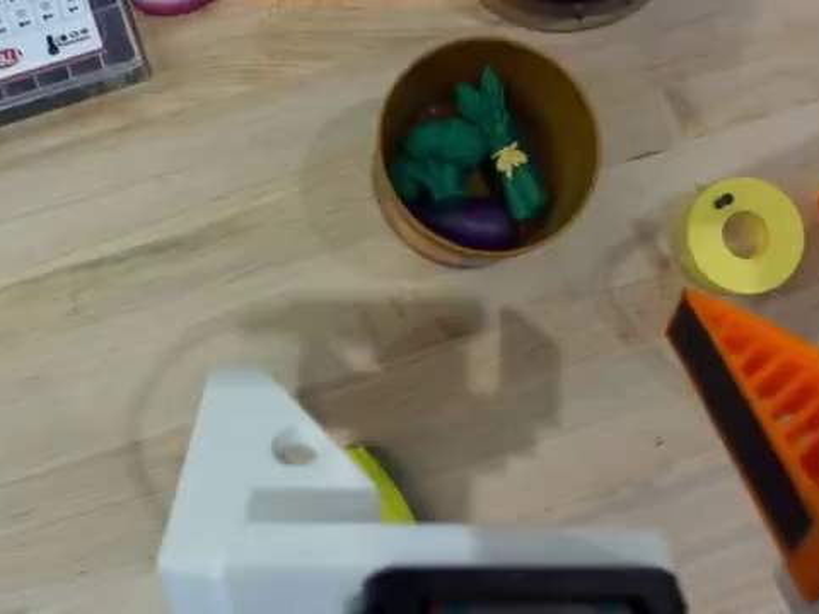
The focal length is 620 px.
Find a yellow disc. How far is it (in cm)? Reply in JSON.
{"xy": [743, 203], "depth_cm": 48.3}
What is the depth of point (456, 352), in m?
0.473
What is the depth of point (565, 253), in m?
0.491
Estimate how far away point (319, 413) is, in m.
0.459
